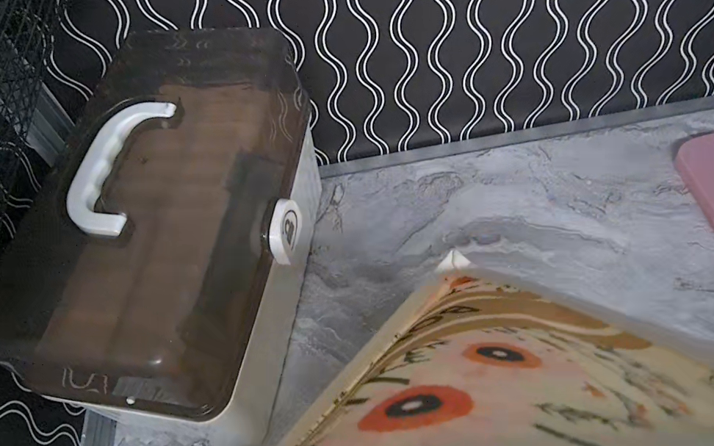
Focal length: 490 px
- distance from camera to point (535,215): 57.7 cm
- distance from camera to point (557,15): 55.9 cm
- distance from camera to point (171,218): 37.0 cm
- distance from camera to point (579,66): 60.7 cm
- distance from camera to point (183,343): 31.6 cm
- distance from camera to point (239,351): 37.5 cm
